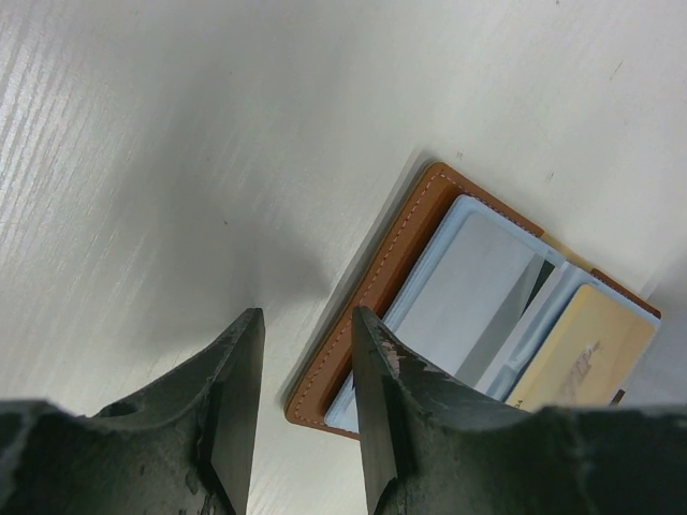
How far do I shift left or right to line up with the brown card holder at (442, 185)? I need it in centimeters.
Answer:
right: 4.6 cm
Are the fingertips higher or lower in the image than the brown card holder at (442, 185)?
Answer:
lower
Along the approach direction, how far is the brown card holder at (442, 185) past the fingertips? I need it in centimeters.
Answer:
approximately 3.6 cm
